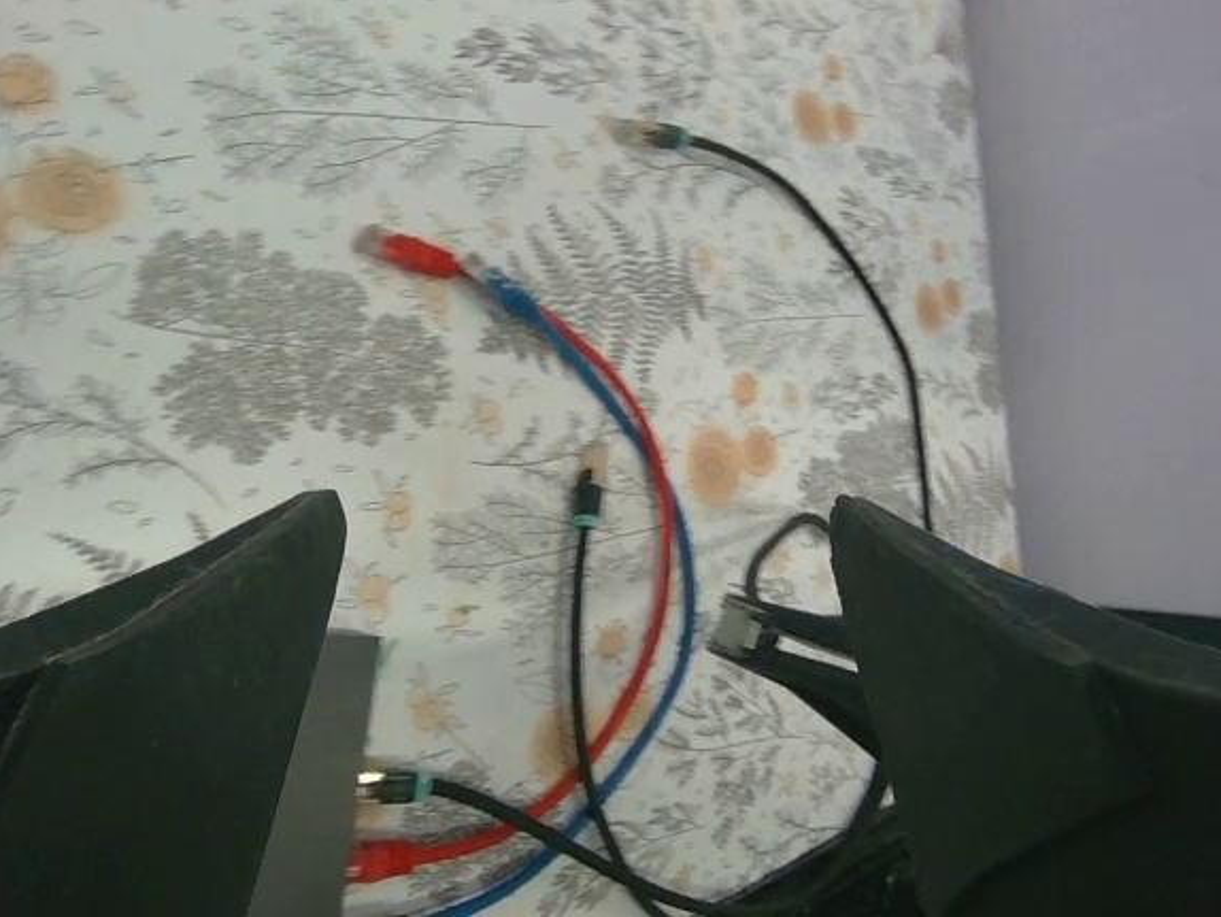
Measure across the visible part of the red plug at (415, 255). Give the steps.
Real size ≈ 4.7 cm
Edges: (361, 234), (462, 273)
Size in pixels = √((462 − 361)² + (273 − 234)²) = 108 px
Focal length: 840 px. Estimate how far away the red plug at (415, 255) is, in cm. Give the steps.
Distance = focal length × real size ÷ size in pixels = 840 × 4.7 ÷ 108 = 36.6 cm
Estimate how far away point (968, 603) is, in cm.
9.5
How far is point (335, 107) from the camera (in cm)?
35.3
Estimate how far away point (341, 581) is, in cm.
33.5
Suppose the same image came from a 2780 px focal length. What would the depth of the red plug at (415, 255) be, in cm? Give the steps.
Distance = focal length × real size ÷ size in pixels = 2780 × 4.7 ÷ 108 = 121.0 cm
